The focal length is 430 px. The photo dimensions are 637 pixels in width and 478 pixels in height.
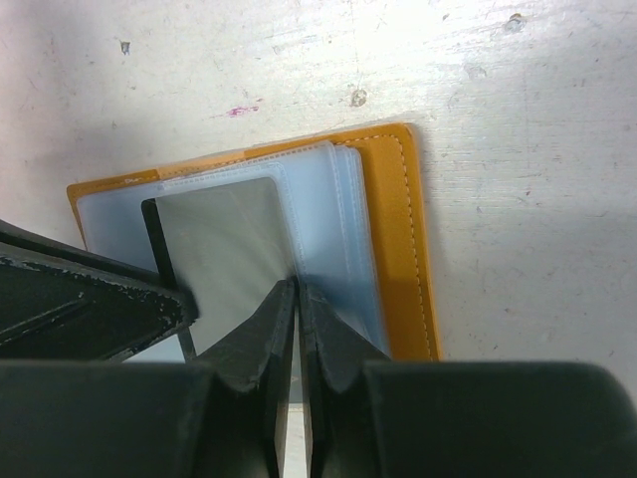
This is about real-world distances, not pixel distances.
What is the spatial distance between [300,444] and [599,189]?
0.148 metres

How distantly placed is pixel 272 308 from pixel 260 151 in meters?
0.059

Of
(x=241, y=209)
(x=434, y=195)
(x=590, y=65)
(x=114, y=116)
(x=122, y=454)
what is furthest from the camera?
(x=114, y=116)

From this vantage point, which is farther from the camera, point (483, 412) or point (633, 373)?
point (633, 373)

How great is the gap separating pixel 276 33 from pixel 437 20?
1.90 inches

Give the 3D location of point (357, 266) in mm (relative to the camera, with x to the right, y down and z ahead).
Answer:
(12, 9, 136)

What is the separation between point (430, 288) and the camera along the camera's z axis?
0.132 meters

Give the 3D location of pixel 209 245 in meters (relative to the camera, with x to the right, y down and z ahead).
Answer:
(-0.040, 0.002, 0.158)

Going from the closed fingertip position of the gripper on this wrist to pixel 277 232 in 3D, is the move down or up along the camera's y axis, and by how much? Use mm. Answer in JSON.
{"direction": "up", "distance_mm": 20}

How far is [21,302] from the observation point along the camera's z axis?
0.440 feet

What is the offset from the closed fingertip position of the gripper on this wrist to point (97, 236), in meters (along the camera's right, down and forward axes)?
(-0.089, -0.019, 0.035)

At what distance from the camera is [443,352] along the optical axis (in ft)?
0.457

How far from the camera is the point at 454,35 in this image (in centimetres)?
11.1

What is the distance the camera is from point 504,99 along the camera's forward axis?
110 mm

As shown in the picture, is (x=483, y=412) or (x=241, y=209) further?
(x=241, y=209)

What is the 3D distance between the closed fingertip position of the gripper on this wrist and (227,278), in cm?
2.8

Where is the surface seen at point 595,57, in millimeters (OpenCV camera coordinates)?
(63, -42, 100)

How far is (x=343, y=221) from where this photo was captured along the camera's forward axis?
0.441ft

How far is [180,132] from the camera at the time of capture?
0.522 ft

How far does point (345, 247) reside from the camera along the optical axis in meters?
0.136

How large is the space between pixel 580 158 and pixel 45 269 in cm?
15.8

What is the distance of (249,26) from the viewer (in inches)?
5.27

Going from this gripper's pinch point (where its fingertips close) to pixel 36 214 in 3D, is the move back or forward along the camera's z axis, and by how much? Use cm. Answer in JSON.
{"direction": "forward", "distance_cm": 6.8}

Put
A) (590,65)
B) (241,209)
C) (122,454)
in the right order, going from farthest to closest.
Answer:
1. (241,209)
2. (590,65)
3. (122,454)

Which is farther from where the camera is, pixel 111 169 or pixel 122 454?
pixel 111 169

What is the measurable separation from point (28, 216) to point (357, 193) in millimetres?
189

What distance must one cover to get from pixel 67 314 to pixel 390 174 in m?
0.114
